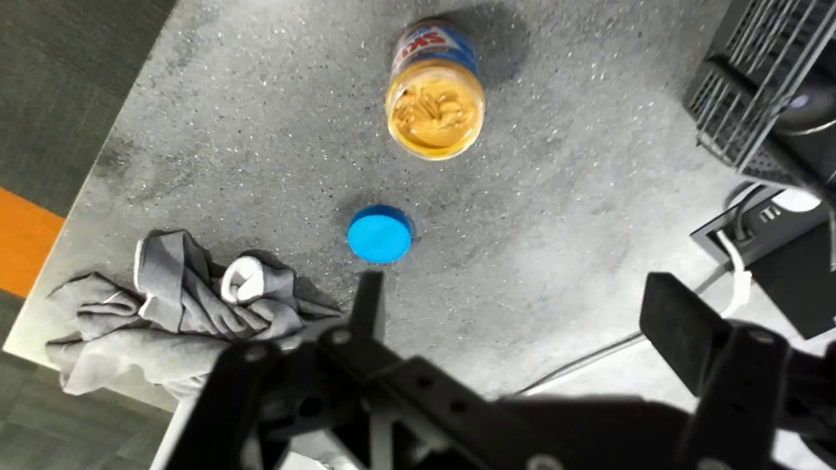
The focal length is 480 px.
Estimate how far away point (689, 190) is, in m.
0.53
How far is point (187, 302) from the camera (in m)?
0.55
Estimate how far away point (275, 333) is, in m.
0.57
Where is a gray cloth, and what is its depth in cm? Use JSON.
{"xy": [163, 333], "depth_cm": 57.7}
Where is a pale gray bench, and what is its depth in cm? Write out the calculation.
Position in the image: (555, 215)
Edge pixels: (78, 197), (721, 197)
Apparent size = 721 - 78 = 643 px
True size ≈ 71.7 cm
Depth = focal length * true size / apparent size = 480 * 71.7 / 643 = 53.5 cm
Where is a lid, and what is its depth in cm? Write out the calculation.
Position in the image: (380, 239)
Edge pixels: (346, 234), (413, 234)
Apparent size = 413 - 346 = 67 px
True size ≈ 7.6 cm
Depth = focal length * true size / apparent size = 480 * 7.6 / 67 = 54.4 cm
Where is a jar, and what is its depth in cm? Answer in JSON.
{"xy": [435, 111], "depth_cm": 35.2}
